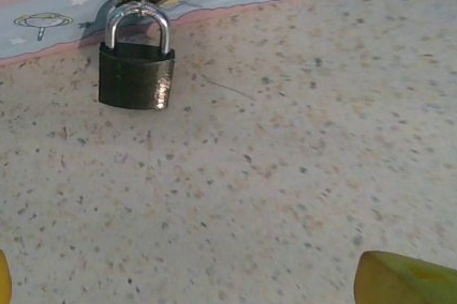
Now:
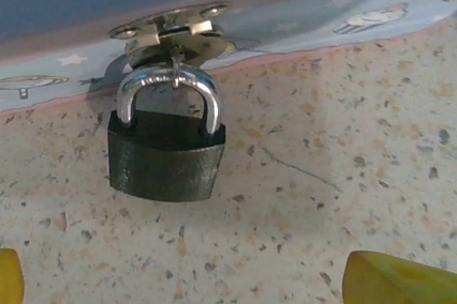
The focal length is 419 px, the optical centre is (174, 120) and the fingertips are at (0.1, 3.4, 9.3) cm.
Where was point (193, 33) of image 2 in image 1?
out of view
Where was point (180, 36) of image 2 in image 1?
out of view
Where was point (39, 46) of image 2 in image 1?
out of view
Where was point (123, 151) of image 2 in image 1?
[109, 66]
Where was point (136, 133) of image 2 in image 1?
[117, 54]
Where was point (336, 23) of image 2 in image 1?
out of view
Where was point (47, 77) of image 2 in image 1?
[60, 17]
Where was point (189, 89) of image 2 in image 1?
[150, 21]
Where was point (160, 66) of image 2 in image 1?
[133, 3]
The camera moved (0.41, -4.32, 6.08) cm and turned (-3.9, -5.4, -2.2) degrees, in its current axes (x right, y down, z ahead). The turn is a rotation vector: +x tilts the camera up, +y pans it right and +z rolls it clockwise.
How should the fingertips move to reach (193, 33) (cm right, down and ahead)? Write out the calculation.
Match in image 1: out of view, so can't triangulate
Depth by eye ≈ 8.6 cm
Right of the camera = (x - centre x) * depth / focal length = (193 - 174) * 8.6 / 419 = 0.4 cm
Down from the camera = (y - centre y) * depth / focal length = (33 - 120) * 8.6 / 419 = -1.8 cm
Offset = (right, down, depth) - fingertips = (0.4, -1.8, 8.6) - (0.1, 3.4, 9.3) = (0.3, -5.2, -0.7) cm
Between the fingers? no
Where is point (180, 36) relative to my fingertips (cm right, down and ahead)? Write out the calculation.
Match in image 1: out of view, so can't triangulate
Depth by eye ≈ 8.6 cm
Right of the camera = (x - centre x) * depth / focal length = (180 - 174) * 8.6 / 419 = 0.1 cm
Down from the camera = (y - centre y) * depth / focal length = (36 - 120) * 8.6 / 419 = -1.7 cm
Offset = (right, down, depth) - fingertips = (0.1, -1.7, 8.6) - (0.1, 3.4, 9.3) = (0.0, -5.1, -0.7) cm
Between the fingers? no
